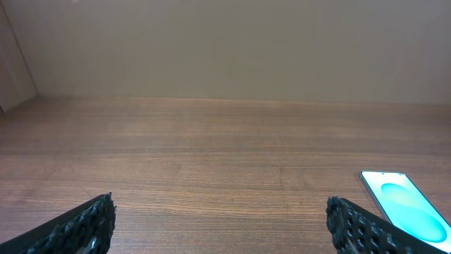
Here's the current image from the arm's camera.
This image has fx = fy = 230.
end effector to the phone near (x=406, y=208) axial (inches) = 6.0
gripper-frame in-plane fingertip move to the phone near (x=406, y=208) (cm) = right 24.1, then down 15.7
